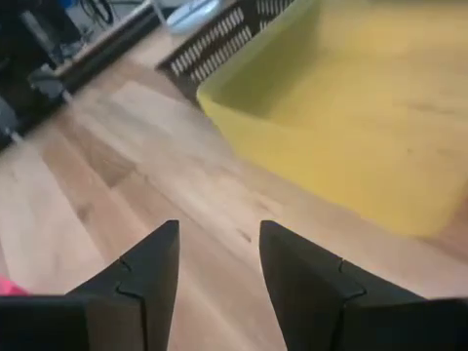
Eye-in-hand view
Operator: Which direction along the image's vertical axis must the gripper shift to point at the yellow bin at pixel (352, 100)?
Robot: Looks like up.
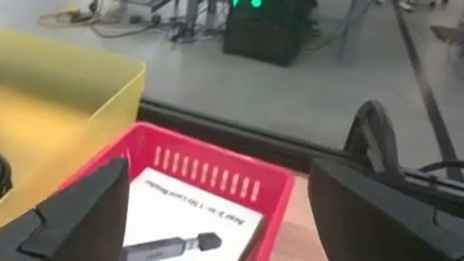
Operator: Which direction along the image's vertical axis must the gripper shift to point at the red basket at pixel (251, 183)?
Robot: Looks like down.
